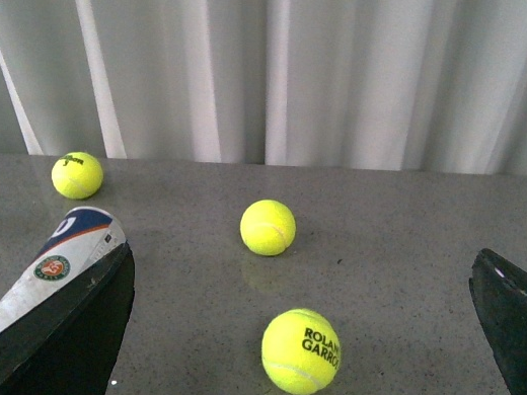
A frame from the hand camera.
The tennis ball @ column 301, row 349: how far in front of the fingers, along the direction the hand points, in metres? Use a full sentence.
The remaining forward travel before the fingers are even with the tennis ball @ column 301, row 349 is 0.130 metres.

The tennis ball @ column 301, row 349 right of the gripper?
Yes.

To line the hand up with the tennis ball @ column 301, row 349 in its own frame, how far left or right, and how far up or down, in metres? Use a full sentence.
The alignment correction needed for the tennis ball @ column 301, row 349 in the end effector's frame is 0.022 metres to the right and 0.219 metres down.

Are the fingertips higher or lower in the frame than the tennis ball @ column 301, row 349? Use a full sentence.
In the frame, the fingertips appear higher than the tennis ball @ column 301, row 349.

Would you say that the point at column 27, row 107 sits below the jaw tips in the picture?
No.

